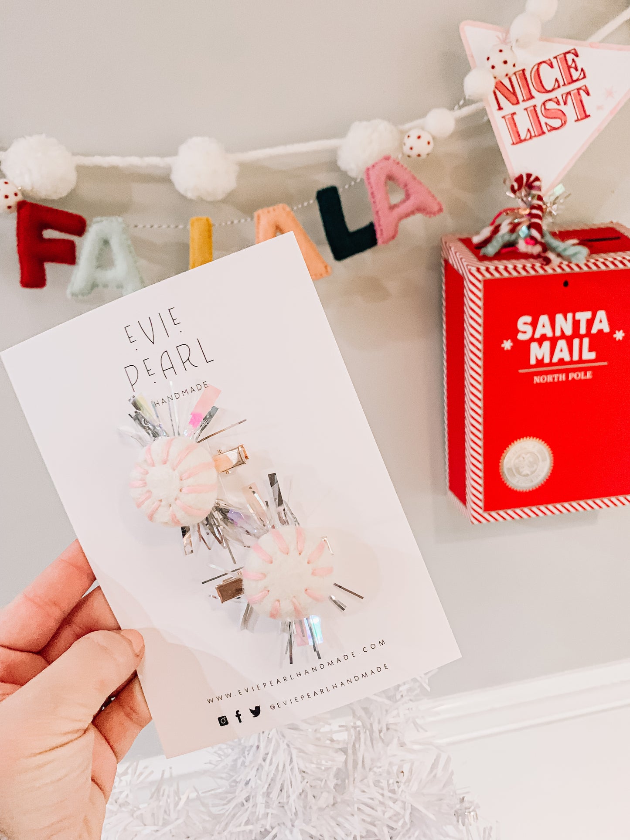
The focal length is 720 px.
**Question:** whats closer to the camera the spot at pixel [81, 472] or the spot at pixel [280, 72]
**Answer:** The spot at pixel [81, 472]

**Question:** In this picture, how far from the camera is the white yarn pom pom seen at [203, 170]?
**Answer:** 775 mm

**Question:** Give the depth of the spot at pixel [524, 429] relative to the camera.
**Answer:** 849 mm

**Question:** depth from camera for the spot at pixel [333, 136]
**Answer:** 826 mm

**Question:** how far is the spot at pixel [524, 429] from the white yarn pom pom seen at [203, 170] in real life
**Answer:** 465 mm

